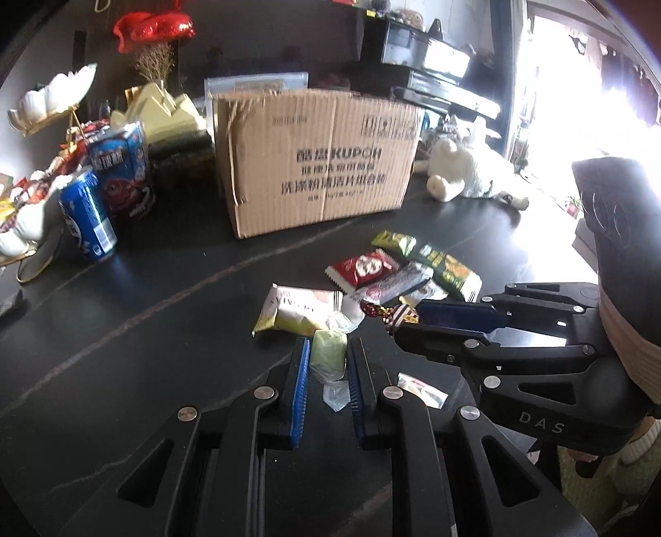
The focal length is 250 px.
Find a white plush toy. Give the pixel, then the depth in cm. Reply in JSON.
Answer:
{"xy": [462, 169], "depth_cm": 39.4}

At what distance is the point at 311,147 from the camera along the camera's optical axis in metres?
0.222

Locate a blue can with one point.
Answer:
[87, 215]

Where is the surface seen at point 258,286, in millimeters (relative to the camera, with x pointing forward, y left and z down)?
(228, 63, 5)

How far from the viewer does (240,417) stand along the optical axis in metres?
0.065

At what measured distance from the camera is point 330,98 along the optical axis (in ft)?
0.626

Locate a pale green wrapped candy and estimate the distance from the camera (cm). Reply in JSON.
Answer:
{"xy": [328, 356], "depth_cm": 12.0}

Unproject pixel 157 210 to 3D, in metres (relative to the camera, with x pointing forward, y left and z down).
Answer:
(0.300, 0.248, -0.103)

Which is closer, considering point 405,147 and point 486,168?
point 405,147

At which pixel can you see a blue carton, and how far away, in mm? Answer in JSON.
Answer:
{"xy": [122, 169], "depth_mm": 223}

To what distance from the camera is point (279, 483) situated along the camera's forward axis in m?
0.119

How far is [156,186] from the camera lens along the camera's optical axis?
0.292 m

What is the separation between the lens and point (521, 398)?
62 mm

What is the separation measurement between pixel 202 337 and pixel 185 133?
1.133 feet

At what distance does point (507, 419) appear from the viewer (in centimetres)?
6.2

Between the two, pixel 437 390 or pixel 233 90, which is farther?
pixel 233 90

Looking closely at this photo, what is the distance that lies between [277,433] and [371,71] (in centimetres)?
191.6

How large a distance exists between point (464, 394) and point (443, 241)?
0.687 ft

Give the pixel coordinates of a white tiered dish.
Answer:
(24, 223)

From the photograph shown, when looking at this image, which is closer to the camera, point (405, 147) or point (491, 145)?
point (405, 147)

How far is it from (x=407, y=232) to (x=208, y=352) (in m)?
0.267

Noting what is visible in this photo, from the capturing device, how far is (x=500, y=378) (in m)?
0.077

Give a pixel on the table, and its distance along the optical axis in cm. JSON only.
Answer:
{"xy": [123, 338], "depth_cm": 16.8}
